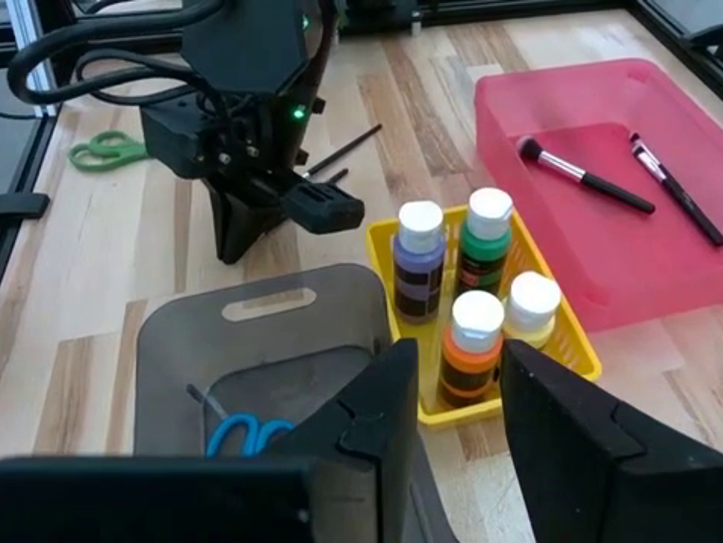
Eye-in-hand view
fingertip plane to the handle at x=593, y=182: 14.1 in
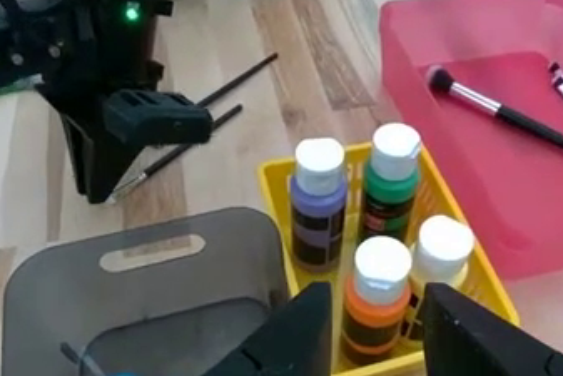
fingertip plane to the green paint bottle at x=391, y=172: 8.1 in
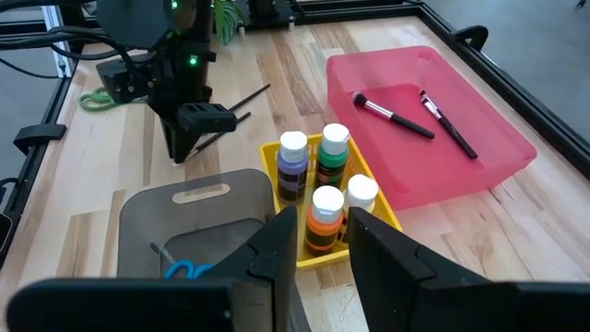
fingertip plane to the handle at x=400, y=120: 14.1 in
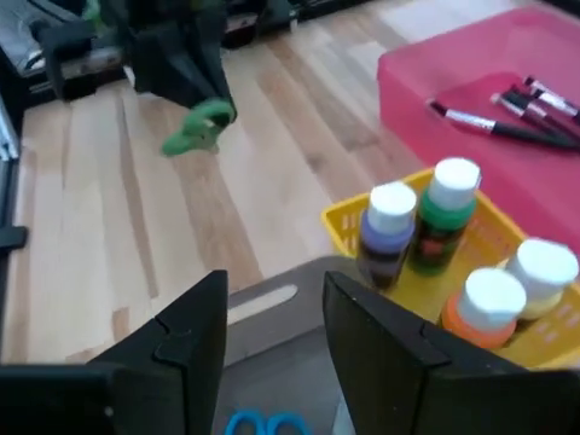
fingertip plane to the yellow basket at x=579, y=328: 4.0 in
